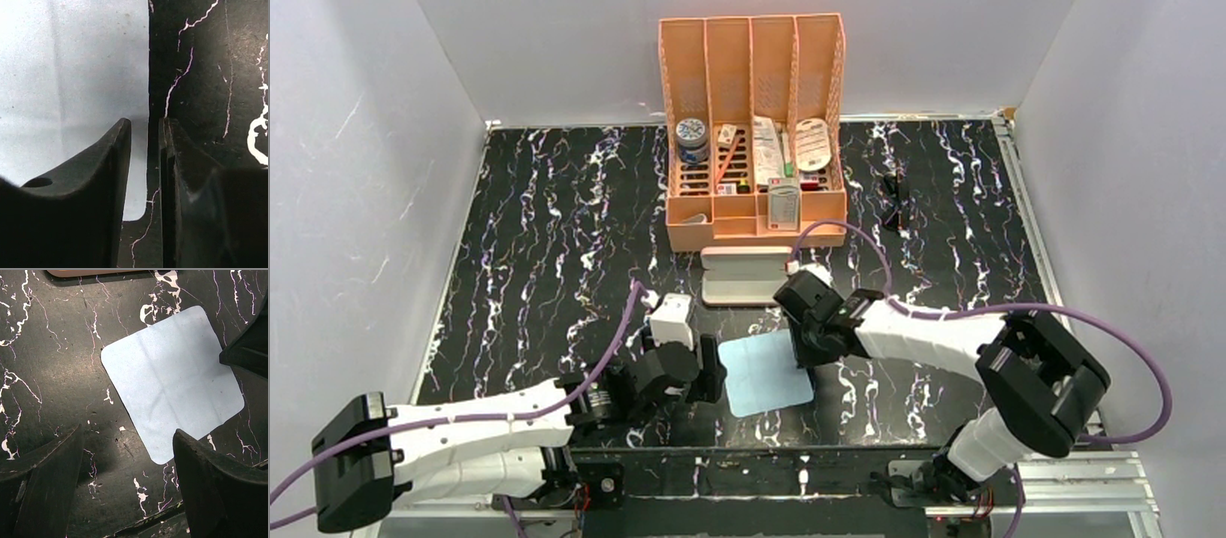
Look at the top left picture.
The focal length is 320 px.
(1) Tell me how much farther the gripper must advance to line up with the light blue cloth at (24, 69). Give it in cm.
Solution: 1.8
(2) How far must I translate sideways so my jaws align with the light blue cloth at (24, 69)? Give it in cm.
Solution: 5.5 left
